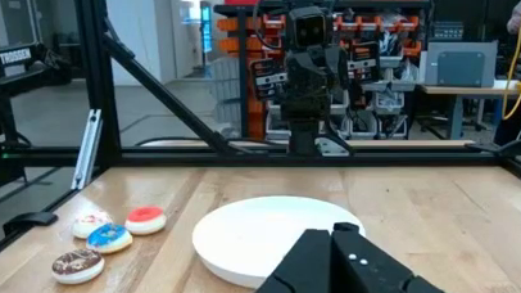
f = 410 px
Input: Where is the white plate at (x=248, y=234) left-right relative to the gripper fingers, and how far? A rough figure will do.
Output: left 59 mm
Input: Where is the tiny blue donut at (x=111, y=238) left-right relative to the gripper fingers, and how far? A rough figure will do.
Output: left 209 mm
Input: What is the up/down distance the TCP must travel in the tool frame to align with the tiny blue donut at (x=111, y=238)? A rough figure will do.
Output: down 178 mm
Input: Project the fingertip-to-tiny blue donut at (x=111, y=238) vector onto the approach axis: how long is it? A rough figure will do.
Output: 304 mm
Input: Along the approach direction, how far is the white plate past the fingertips? A rough figure will do.
Output: 333 mm
